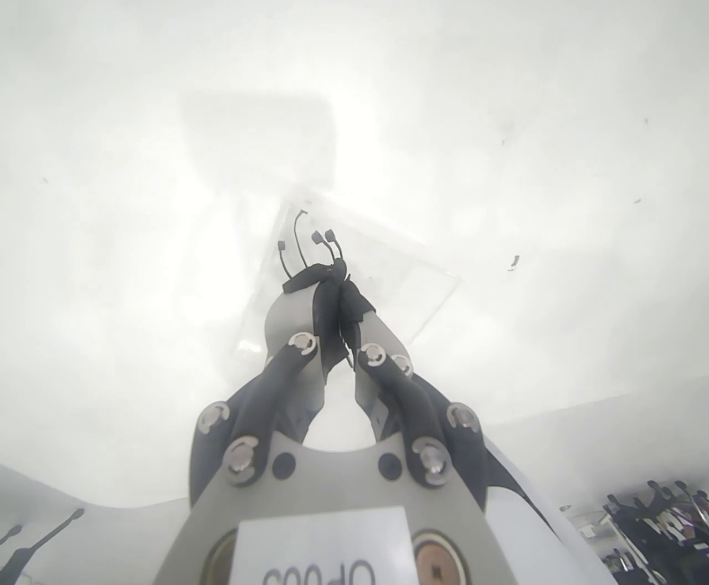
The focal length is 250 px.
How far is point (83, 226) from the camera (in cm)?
13.4
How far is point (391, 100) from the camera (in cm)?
11.8
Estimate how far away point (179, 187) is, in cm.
12.9
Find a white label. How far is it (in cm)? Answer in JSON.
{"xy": [353, 547], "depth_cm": 4.7}
